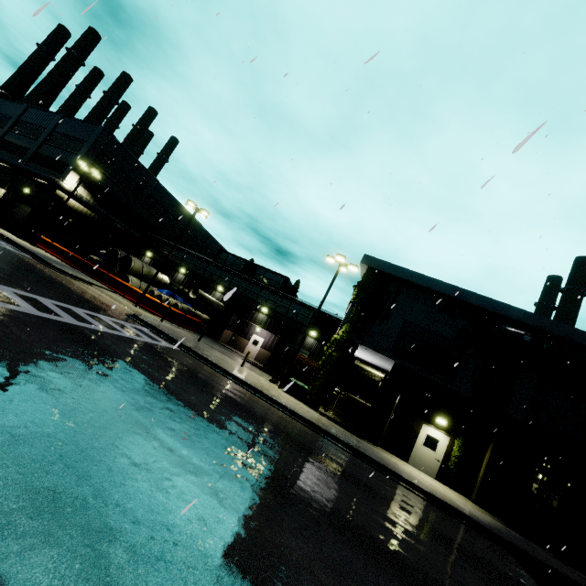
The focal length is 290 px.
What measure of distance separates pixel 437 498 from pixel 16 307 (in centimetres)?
1671

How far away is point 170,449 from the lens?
18.4ft

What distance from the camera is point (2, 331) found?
6.81 meters

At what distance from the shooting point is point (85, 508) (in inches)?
133

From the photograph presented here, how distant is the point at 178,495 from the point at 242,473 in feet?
6.41

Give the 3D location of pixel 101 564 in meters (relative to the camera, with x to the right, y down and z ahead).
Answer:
(-1.87, 2.65, 2.86)

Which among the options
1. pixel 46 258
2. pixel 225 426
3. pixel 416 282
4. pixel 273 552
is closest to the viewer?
pixel 273 552

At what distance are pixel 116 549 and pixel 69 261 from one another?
107ft

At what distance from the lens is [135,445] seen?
513 centimetres

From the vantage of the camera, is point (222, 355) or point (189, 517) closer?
point (189, 517)

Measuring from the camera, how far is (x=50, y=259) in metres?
24.6

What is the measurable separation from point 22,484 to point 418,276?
19241 mm

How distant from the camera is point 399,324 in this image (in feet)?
62.7

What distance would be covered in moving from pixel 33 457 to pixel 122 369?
5.06 m

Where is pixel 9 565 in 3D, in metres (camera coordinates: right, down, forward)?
(-2.39, 2.30, 2.47)

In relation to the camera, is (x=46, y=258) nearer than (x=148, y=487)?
No

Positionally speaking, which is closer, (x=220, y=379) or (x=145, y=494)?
(x=145, y=494)

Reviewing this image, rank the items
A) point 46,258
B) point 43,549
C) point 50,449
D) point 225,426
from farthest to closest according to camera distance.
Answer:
1. point 46,258
2. point 225,426
3. point 50,449
4. point 43,549

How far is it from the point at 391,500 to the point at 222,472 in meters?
6.76

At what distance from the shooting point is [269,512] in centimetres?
524

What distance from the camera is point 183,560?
337 centimetres

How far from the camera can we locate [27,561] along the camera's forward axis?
2.56 meters

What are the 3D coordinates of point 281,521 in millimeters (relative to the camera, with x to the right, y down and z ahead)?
(-201, 4020, 5156)
